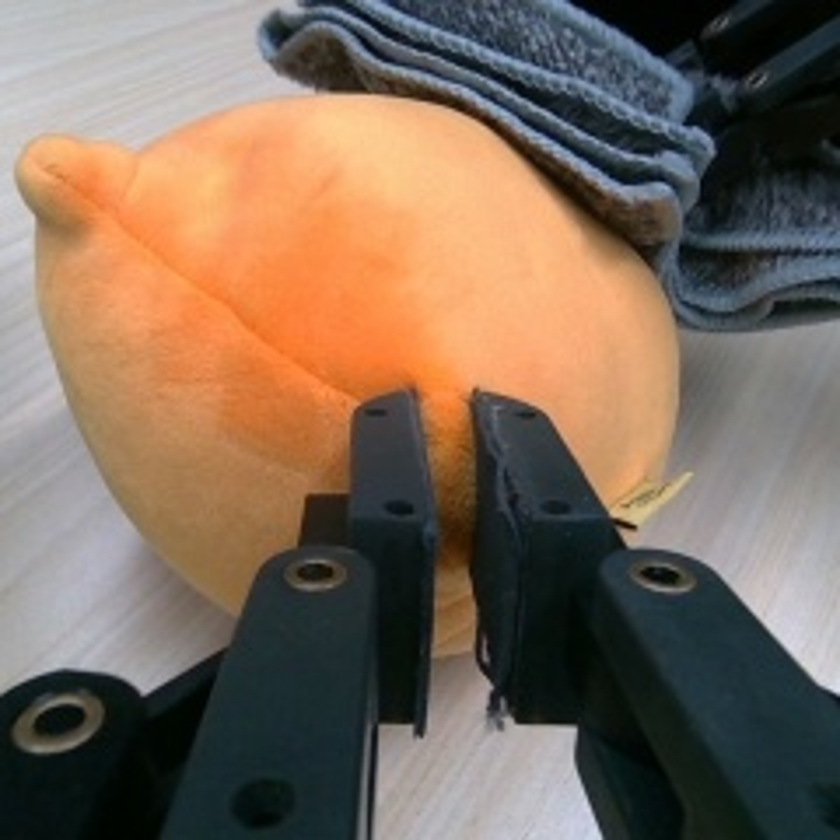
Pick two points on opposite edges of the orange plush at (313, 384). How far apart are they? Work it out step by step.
Real size ≈ 12.1 cm
Edge pixels: (79, 422), (673, 326)
Size in pixels = sqrt((673 - 79)^2 + (422 - 326)^2) = 602 px
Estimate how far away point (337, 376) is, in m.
0.109
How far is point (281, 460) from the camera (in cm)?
11.1
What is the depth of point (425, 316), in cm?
10.9
